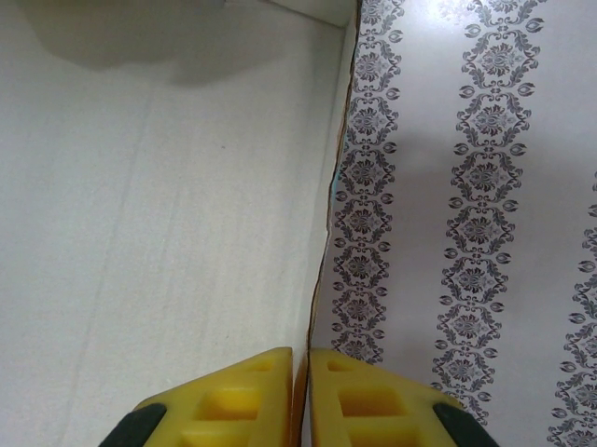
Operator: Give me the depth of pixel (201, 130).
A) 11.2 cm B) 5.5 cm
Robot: A
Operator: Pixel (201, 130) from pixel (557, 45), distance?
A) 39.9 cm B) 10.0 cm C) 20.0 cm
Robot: A
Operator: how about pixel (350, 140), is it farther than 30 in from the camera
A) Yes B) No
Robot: B
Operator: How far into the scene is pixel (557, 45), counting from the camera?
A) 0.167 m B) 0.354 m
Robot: B
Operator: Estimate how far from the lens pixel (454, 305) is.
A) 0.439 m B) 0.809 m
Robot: A
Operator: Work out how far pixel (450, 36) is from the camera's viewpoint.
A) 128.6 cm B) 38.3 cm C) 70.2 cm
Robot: B
